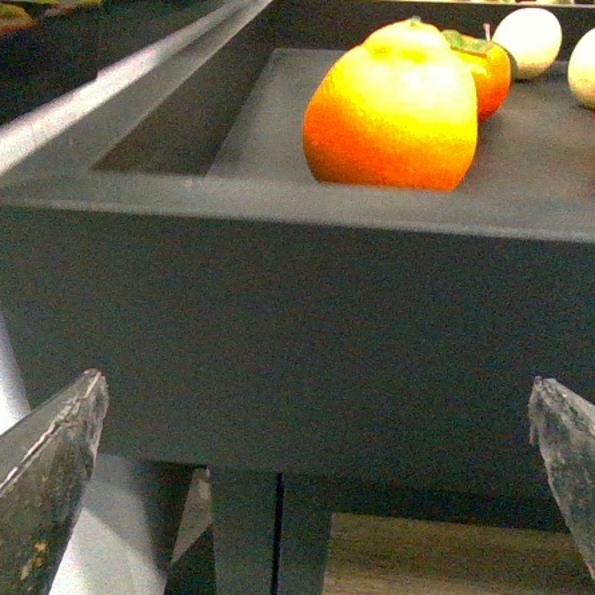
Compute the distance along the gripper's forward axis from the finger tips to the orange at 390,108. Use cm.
16.7 cm

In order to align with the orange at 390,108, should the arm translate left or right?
right

